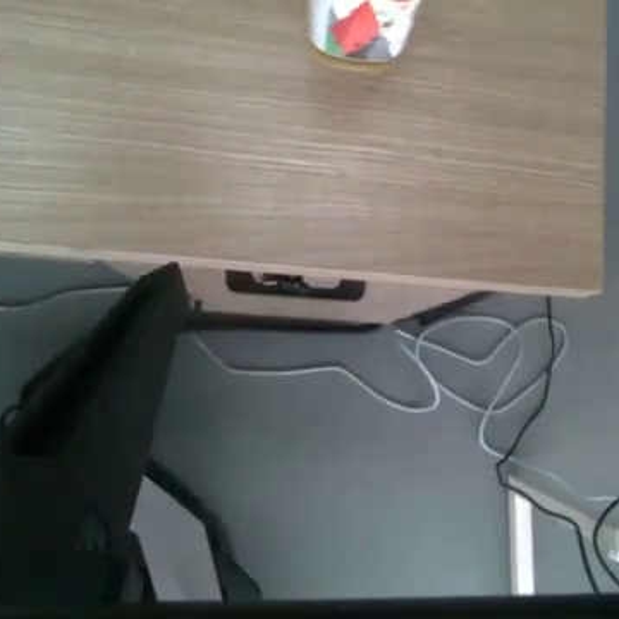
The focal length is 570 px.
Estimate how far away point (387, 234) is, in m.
0.355
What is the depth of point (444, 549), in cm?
105.0
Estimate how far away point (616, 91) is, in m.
1.260
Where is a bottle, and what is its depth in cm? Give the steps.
Position in the image: (361, 28)
Opposite edges: (312, 30), (410, 30)
Apparent size = 410 - 312 = 98 px
Physical size ≈ 5.6 cm
Depth = focal length × physical size / apparent size = 570 × 5.6 / 98 = 32.6 cm
